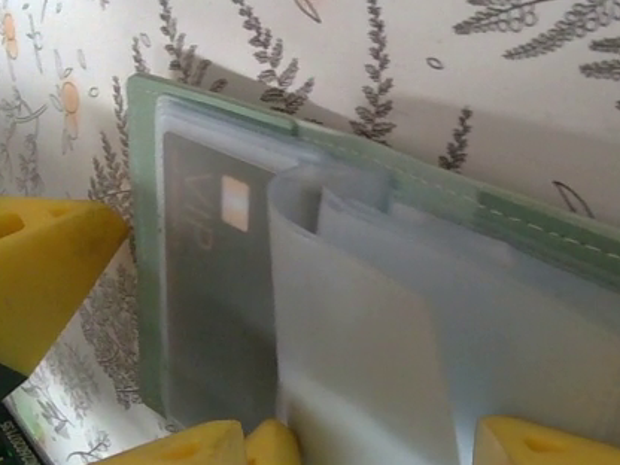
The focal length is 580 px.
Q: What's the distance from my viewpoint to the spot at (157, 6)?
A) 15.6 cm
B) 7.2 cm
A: A) 15.6 cm
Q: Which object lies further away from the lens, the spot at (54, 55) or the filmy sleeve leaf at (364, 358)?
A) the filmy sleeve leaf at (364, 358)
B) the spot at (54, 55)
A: B) the spot at (54, 55)
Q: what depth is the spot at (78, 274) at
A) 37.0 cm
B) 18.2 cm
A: B) 18.2 cm
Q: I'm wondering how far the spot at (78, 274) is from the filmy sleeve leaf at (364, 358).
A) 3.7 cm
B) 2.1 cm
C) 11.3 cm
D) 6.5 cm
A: C) 11.3 cm
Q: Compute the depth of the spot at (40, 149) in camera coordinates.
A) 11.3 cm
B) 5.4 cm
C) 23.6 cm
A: C) 23.6 cm
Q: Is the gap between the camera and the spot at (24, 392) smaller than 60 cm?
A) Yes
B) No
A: A) Yes
